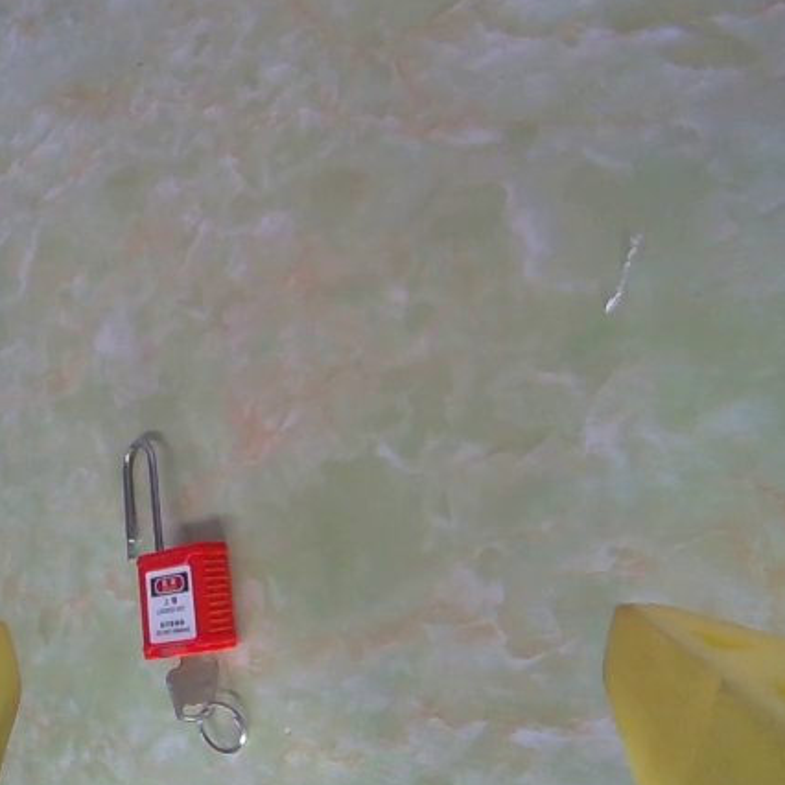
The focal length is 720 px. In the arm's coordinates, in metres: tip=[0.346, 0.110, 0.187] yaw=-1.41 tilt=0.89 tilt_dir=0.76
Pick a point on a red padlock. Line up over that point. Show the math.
Red padlock: at (185, 599)
Where the gripper would land: (621, 588)
Offset right in the picture ≈ -0.170 m
Offset up in the picture ≈ -0.004 m
Picture right, in the arm's axes = (cos(yaw), sin(yaw)) = (cos(-1.41), sin(-1.41)) = (0.160, -0.987)
Picture up, in the arm's axes = (-sin(yaw), cos(yaw)) = (0.987, 0.160)
Move = offset right × picture right + offset up × picture up = -0.170 × (0.160, -0.987) + (-0.004) × (0.987, 0.160) = (-0.031, 0.167) m
New position = tip + move = (0.346, 0.110) + (-0.031, 0.167) = (0.315, 0.277) m
Length of the move = √((-0.031)² + 0.167²) = 0.170 m
Lined up to begin with (within 0.02 m)? 0.170 ≥ 0.02, so no
